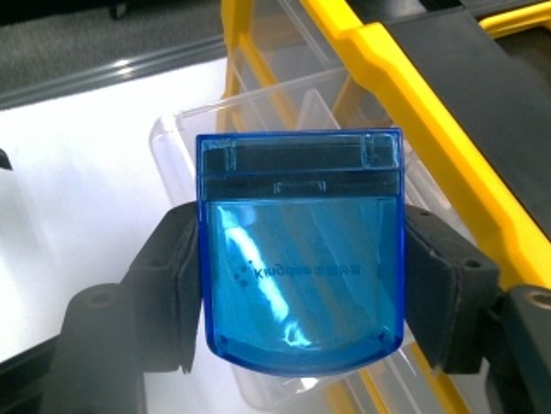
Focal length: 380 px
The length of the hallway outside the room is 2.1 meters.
Please tell me whether the spot at pixel (281, 109) or the translucent blue plastic case at (298, 259) is farther from the camera.
As for the spot at pixel (281, 109) and the translucent blue plastic case at (298, 259), the farther away is the spot at pixel (281, 109).
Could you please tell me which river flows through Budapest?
The Danube
The spot at pixel (145, 118) — depth?
From the lens, the spot at pixel (145, 118) is about 50cm away.
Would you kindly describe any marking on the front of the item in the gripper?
It has small dark printed lettering that appears to begin with "Kingdo", with a few dots beside it.
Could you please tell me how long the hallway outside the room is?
The hallway outside the room is 2.1 meters long.
Distance from camera: which is greater, the spot at pixel (439, 25) or the spot at pixel (348, 163)?
Between the spot at pixel (439, 25) and the spot at pixel (348, 163), the more distant from the lens is the spot at pixel (439, 25).
The spot at pixel (264, 109) — depth?
The spot at pixel (264, 109) appears at a camera distance of 17cm.
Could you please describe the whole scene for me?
A dark two-fingered gripper is holding a see-through blue plastic case in the center of the view. Behind it are clear plastic containers and a yellow and black structure, with a white surface on the left. A strip of dark grey is visible at the top left.
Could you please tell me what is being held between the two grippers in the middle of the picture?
A translucent blue plastic case
